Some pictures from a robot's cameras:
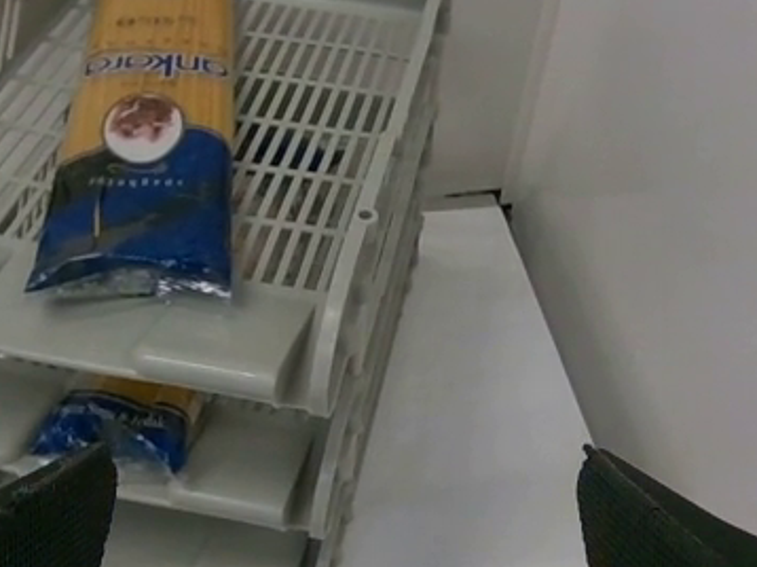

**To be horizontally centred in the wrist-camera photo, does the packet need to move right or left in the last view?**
right

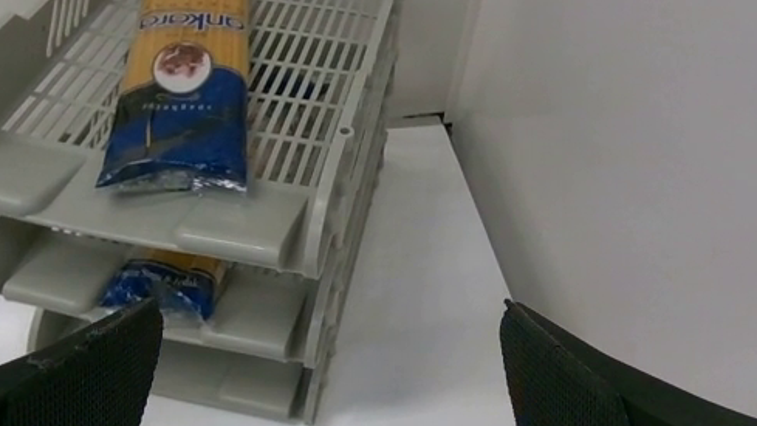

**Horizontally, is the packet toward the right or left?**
left

